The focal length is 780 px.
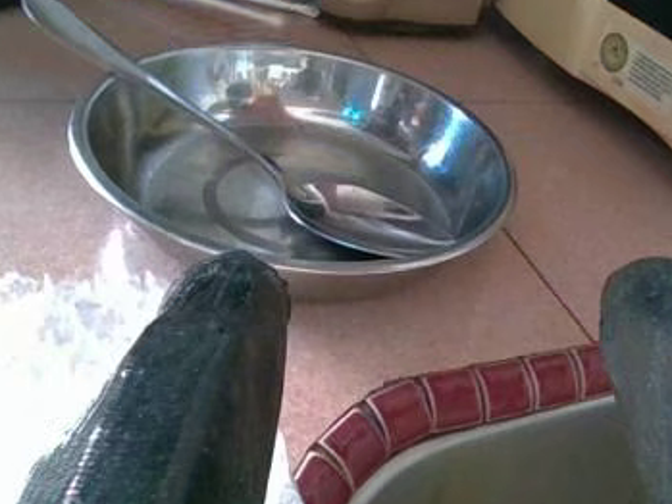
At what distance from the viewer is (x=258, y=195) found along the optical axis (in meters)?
0.32

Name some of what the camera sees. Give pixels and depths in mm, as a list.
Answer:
- spoon (104, 49): 297 mm
- bowl (432, 156): 335 mm

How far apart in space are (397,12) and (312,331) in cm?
25.9

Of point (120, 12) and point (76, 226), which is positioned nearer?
point (76, 226)

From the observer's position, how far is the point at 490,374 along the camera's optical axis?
0.837 feet

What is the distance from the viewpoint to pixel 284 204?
12.43 inches

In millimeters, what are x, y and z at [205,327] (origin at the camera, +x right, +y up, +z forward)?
(-13, -8, 80)

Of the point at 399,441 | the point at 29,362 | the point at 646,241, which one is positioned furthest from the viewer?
the point at 646,241

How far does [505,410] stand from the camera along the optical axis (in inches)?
9.89

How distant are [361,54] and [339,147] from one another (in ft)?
0.40

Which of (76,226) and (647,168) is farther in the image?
(647,168)

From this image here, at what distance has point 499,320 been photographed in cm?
28.1

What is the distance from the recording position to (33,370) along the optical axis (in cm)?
18.1

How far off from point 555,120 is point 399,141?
11.9 cm

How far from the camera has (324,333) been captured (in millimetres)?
263

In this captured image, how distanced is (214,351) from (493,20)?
489 mm

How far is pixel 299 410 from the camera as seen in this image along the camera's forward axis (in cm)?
23.4

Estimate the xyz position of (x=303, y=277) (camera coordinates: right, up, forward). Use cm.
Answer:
(-1.0, -0.8, 25.0)
